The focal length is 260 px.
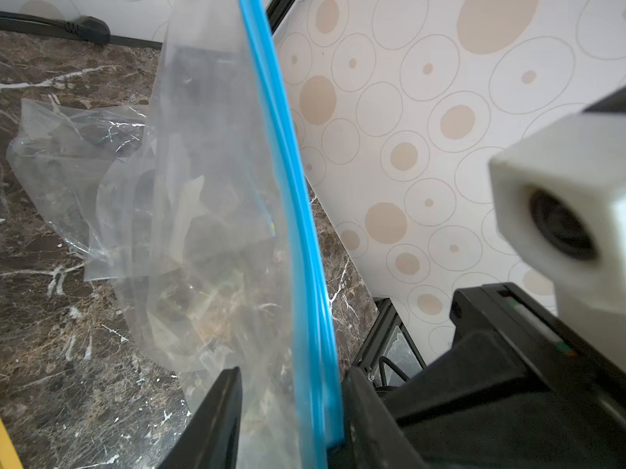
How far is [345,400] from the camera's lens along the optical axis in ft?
0.303

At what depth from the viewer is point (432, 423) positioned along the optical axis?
92 millimetres

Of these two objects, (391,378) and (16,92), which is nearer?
(16,92)

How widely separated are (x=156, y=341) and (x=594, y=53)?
73.3 centimetres

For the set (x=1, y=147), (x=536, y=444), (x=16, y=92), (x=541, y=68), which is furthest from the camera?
(x=541, y=68)

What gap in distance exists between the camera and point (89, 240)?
0.303 meters

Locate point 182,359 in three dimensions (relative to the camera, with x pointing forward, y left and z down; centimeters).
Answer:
(33.6, 17.6, 15.7)

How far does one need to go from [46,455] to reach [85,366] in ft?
0.239

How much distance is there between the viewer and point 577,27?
427 millimetres

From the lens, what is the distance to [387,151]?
2.038ft

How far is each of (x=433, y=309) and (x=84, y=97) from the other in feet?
2.671

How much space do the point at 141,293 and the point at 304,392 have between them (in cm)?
32.6

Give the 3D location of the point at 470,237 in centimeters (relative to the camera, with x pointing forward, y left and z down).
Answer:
(59.9, -33.4, 0.5)

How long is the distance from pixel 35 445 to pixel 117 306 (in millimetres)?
133

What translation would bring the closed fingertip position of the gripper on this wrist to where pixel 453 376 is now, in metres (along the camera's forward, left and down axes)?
(0.006, -0.059, -0.002)

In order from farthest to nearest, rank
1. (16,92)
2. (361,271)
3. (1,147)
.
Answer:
(361,271)
(16,92)
(1,147)

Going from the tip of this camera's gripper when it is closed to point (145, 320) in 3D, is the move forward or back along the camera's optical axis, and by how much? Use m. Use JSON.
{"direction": "forward", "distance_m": 0.225}

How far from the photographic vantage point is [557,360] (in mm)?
100

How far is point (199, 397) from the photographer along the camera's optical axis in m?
0.335

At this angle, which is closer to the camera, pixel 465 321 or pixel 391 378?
pixel 465 321

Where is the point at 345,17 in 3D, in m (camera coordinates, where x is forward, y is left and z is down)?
(0.572, -0.067, -0.437)

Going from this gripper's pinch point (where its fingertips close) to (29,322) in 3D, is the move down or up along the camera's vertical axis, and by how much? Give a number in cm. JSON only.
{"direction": "down", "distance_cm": 3.5}

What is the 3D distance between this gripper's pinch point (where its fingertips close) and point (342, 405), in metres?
0.019

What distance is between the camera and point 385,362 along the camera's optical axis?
631 millimetres

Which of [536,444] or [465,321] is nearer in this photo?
[536,444]

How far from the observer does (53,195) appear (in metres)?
0.293

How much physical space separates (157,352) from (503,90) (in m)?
0.674
